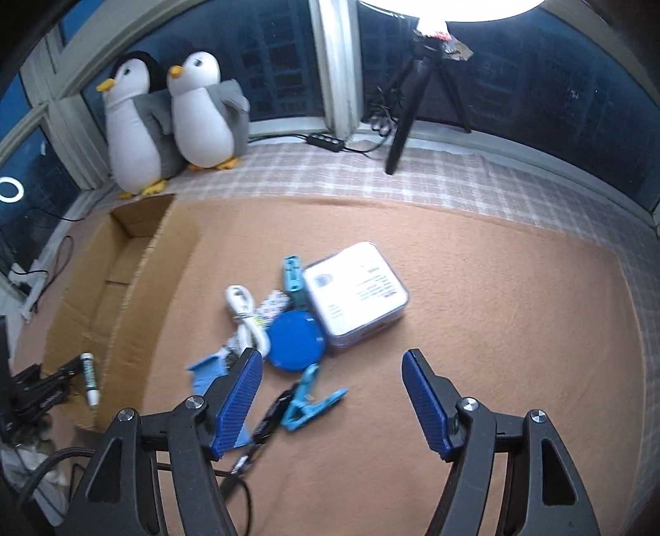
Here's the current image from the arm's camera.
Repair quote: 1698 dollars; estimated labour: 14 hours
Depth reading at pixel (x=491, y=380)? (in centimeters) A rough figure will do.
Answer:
16
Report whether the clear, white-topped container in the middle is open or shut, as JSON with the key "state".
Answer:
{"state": "shut"}
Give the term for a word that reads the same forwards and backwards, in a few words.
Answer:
It's called a palindrome.
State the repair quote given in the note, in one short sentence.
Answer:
The repair quote is 1698 dollars.
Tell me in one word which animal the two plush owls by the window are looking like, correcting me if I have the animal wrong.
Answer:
Penguins
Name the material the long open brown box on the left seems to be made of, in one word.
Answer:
Cardboard
